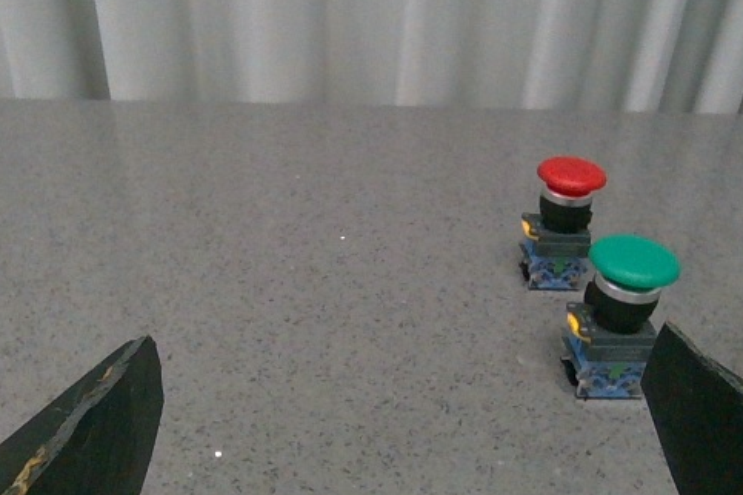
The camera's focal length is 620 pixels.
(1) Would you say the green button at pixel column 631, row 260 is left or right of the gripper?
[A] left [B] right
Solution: [B]
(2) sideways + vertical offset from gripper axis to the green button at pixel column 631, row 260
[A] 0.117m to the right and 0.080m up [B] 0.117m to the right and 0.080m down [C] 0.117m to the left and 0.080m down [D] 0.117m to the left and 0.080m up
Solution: [B]
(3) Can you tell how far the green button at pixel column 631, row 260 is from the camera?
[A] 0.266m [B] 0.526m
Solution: [A]
